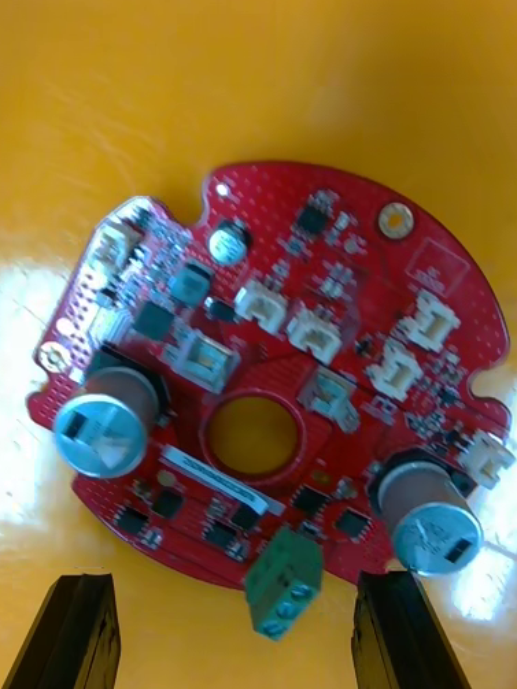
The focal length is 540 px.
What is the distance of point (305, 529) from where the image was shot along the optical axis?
0.380 feet

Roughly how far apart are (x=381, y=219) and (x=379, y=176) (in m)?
0.019

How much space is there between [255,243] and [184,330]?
0.84 inches

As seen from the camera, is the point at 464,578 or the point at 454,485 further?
the point at 464,578

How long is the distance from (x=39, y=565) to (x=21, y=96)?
0.099 metres

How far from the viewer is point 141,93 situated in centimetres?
10.3

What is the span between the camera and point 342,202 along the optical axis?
9.5cm

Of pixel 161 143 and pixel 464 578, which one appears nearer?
pixel 161 143

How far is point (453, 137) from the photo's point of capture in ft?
0.361

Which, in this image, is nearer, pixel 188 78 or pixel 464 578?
pixel 188 78

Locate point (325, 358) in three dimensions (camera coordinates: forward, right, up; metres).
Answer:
(0.096, 0.012, -0.002)

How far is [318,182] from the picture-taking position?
0.308 ft

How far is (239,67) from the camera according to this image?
0.341ft

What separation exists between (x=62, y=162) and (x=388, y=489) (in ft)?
0.299

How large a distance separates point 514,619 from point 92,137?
14.6 cm

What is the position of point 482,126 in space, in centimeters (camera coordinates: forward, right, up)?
(11.0, 4.6, 4.5)

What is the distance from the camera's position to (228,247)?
9.1cm

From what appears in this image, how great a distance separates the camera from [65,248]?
0.107m

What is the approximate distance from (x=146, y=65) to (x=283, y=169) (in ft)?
0.120

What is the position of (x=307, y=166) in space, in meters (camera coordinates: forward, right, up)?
(0.093, 0.008, 0.031)

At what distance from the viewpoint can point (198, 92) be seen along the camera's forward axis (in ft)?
0.341
